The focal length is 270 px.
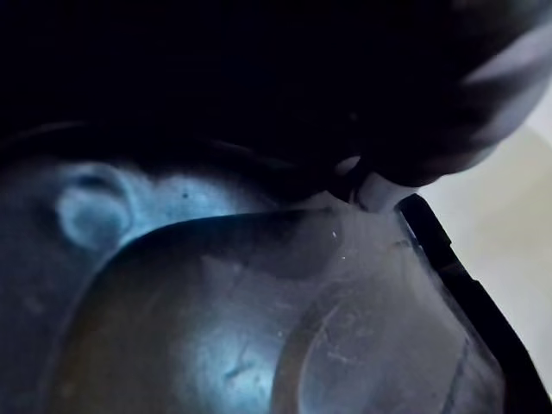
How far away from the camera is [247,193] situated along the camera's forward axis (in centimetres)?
12.4

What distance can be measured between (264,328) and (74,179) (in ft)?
0.286

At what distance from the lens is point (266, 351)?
0.095 m

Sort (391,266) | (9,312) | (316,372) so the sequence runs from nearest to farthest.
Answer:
1. (9,312)
2. (316,372)
3. (391,266)

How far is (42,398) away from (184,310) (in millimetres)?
41

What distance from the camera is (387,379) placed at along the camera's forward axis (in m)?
0.139

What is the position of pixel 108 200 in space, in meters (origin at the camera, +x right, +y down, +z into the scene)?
(-0.064, -0.008, 0.100)

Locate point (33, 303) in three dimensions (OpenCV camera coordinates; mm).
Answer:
(-77, 25, 83)

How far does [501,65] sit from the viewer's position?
10.4 centimetres

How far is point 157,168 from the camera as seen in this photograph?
114 millimetres

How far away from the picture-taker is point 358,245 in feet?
0.418

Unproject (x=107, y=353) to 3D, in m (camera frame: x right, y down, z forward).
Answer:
(-0.052, 0.039, 0.081)

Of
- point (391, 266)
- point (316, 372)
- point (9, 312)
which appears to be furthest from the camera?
point (391, 266)

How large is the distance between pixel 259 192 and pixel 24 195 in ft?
0.287

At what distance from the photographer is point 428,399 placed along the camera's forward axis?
0.192 metres

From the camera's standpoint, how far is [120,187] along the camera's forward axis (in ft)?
0.336

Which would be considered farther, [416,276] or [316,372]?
[416,276]

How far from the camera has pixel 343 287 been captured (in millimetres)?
116

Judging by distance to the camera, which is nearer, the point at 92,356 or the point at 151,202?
the point at 92,356

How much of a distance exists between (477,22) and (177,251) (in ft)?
0.458

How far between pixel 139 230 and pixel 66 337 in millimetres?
39

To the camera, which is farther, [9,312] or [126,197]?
[126,197]
